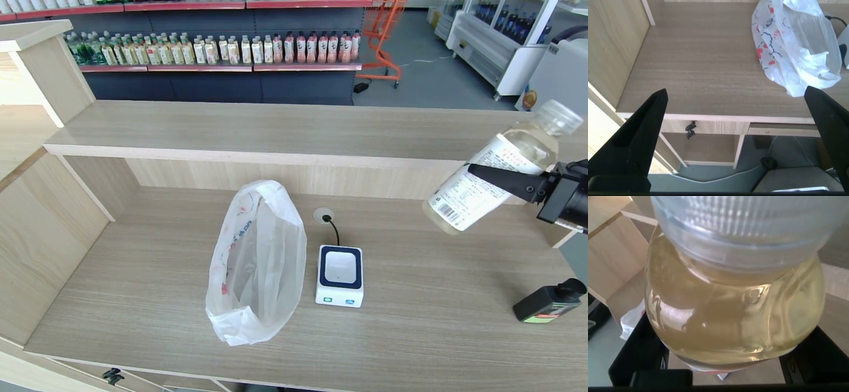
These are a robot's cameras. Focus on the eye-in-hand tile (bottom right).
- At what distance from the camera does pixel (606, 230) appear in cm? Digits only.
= 68.5
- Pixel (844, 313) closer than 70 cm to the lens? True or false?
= True.
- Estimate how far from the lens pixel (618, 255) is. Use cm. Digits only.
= 75.1
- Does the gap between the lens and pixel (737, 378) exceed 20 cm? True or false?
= True.
